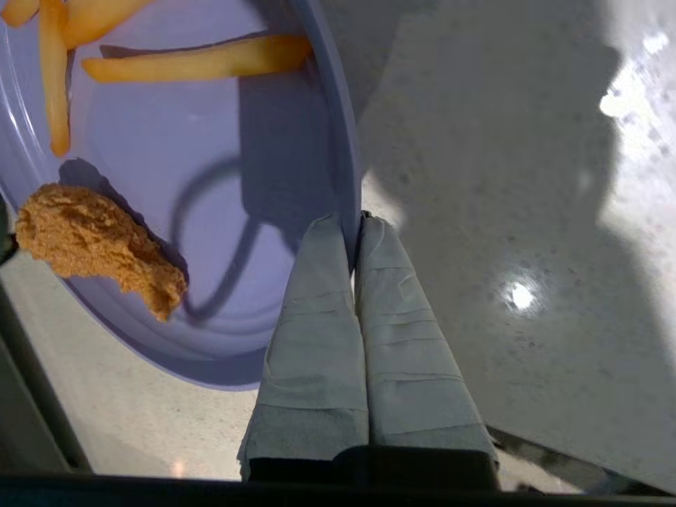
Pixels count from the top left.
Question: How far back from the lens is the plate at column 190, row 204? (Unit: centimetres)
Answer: 19.1 cm.

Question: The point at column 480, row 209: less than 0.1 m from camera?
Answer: No.

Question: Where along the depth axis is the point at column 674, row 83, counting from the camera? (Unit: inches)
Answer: 5.9 in.

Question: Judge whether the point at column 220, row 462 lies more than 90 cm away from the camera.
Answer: No.

